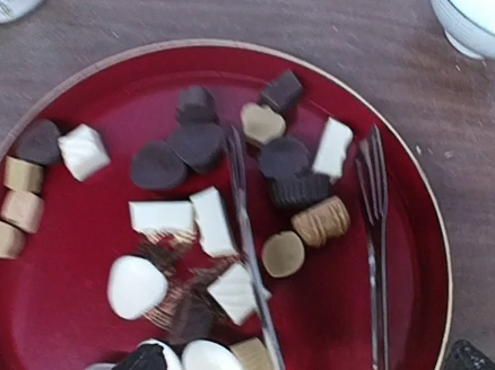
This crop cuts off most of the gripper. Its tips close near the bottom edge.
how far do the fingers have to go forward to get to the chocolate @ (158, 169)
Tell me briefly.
I'd say 13.2 cm.

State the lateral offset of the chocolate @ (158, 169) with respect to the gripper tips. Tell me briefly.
Should be 8.4 cm to the left.

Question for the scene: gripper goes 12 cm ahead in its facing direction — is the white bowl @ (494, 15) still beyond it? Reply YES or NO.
YES

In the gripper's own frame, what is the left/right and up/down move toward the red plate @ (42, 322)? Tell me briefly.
Go 16.2 cm to the left and 8.0 cm down.

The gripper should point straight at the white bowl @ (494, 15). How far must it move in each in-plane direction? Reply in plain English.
17.3 cm to the right and 8.9 cm up in the tool frame.

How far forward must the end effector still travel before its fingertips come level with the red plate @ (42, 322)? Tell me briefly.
Approximately 6.9 cm.

